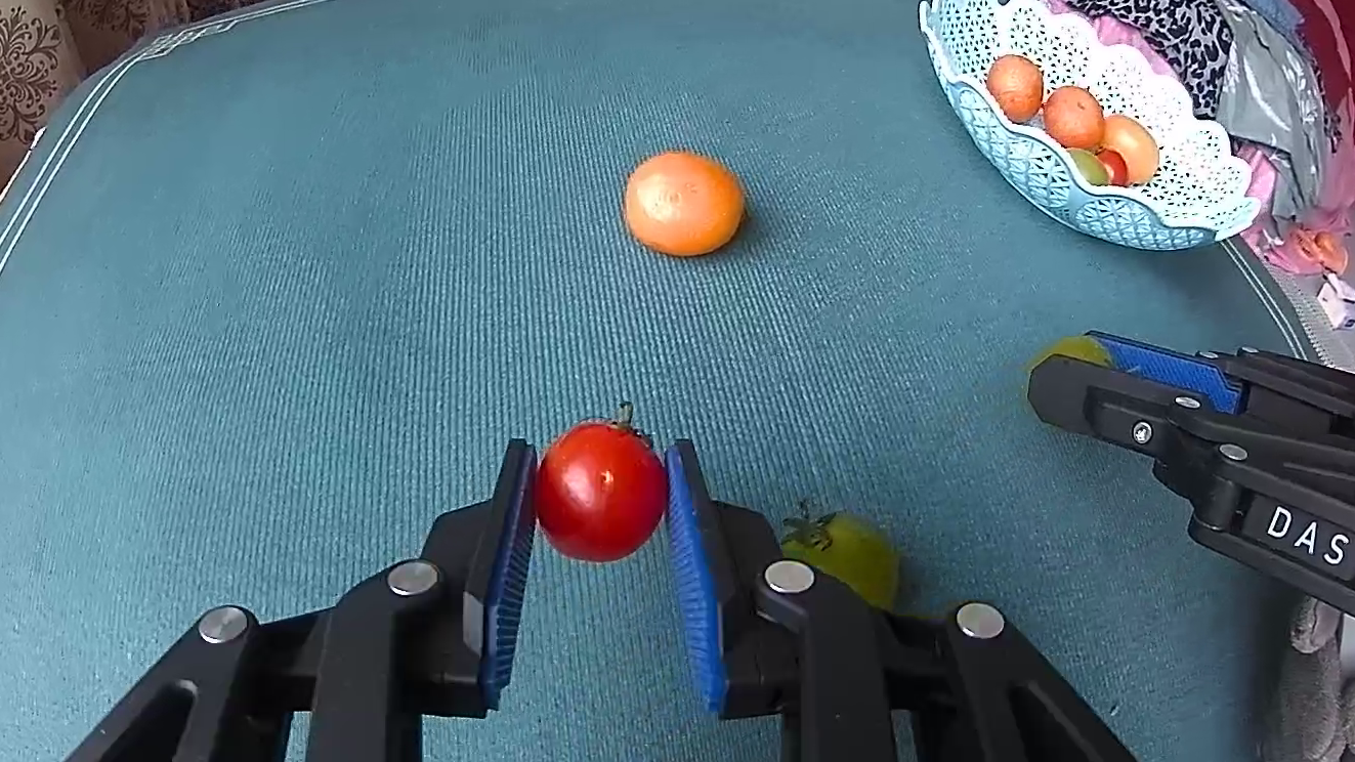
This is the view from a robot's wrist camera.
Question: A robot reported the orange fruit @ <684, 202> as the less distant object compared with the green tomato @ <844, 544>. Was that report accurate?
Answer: no

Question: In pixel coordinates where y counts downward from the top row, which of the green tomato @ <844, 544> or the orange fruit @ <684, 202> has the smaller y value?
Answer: the orange fruit

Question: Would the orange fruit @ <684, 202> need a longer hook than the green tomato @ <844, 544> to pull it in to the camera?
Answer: yes

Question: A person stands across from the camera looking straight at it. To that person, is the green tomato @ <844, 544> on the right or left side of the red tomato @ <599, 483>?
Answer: left

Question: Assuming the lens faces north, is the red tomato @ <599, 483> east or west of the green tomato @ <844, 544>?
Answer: west

